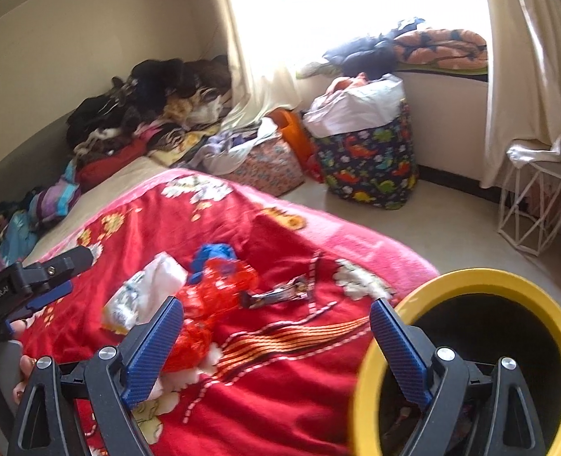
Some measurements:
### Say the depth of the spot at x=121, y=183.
102.2 centimeters

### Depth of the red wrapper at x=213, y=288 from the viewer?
26.1 centimeters

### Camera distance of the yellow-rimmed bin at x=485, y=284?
19.9 centimeters

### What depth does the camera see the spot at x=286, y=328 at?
24.3 centimeters

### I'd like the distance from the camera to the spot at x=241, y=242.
36.7 centimeters

